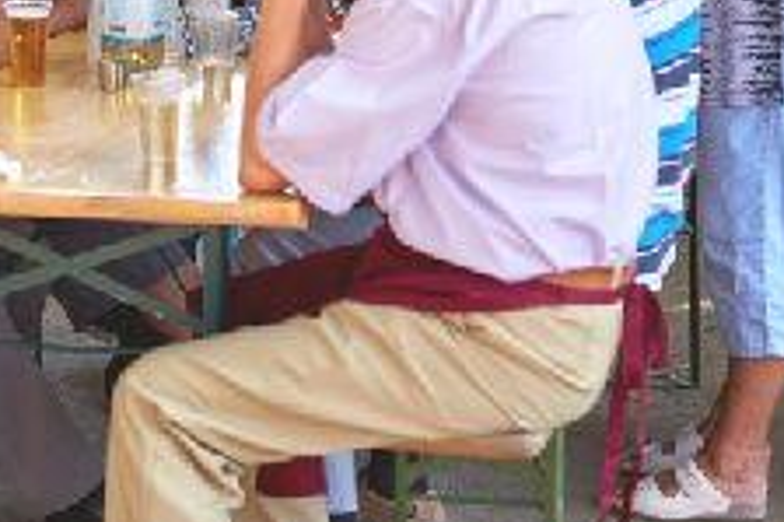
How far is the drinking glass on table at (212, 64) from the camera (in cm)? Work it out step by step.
Edges: (216, 10), (216, 107)
Real size ≈ 18.1 cm
Apparent size = 107 - 10 = 97 px
Focal length ≈ 2480 px
Depth = focal length * real size / apparent size = 2480 * 18.1 / 97 = 462.8 cm
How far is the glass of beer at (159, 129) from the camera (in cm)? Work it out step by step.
Edges: (159, 68), (159, 192)
Real size ≈ 17.7 cm
Apparent size = 192 - 68 = 124 px
Depth = focal length * real size / apparent size = 2480 * 17.7 / 124 = 354.0 cm
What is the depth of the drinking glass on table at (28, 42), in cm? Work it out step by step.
Edges: (28, 0), (28, 86)
Real size ≈ 15.6 cm
Apparent size = 86 - 0 = 86 px
Depth = focal length * real size / apparent size = 2480 * 15.6 / 86 = 449.9 cm
